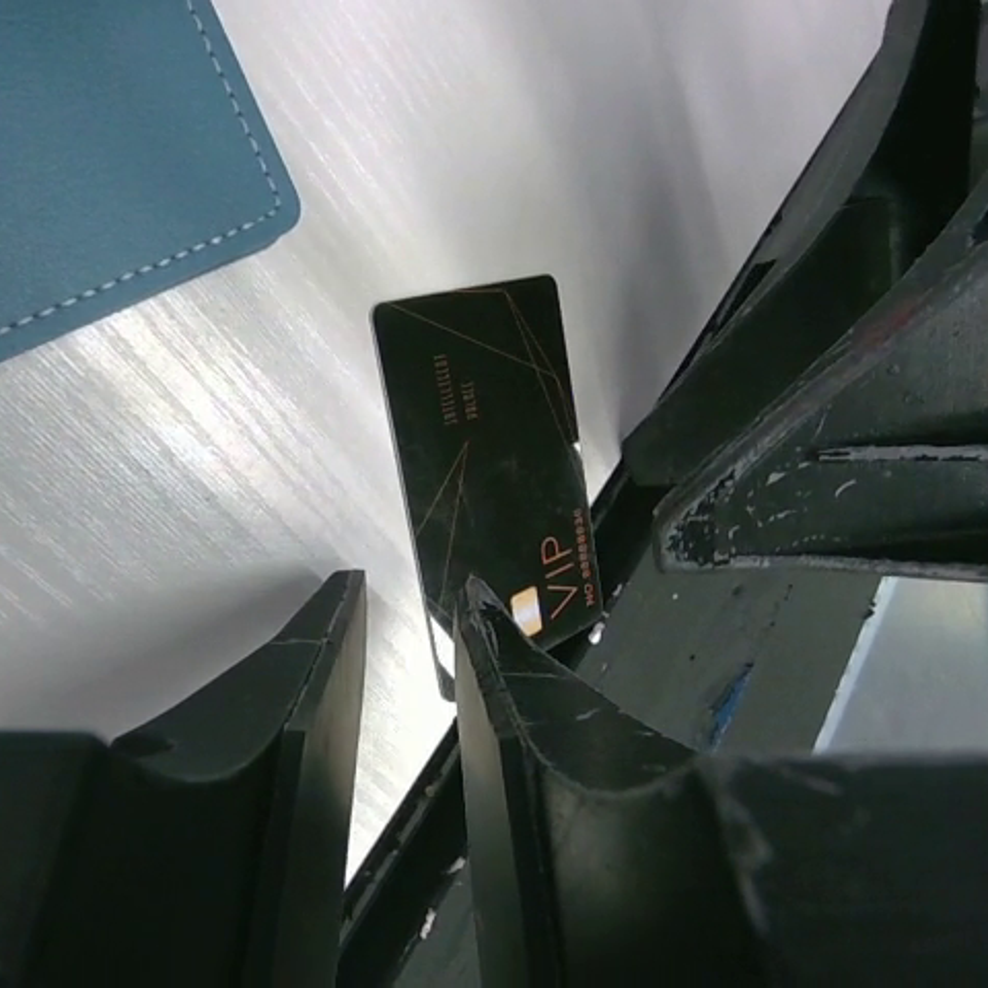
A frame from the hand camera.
1. Would moving the gripper ahead by 1 inch leave its fingertips short of the black VIP card? Return a boolean.
True
2. Is the gripper's alignment error with respect to the black VIP card at most 0.3 inches? Return a boolean.
False
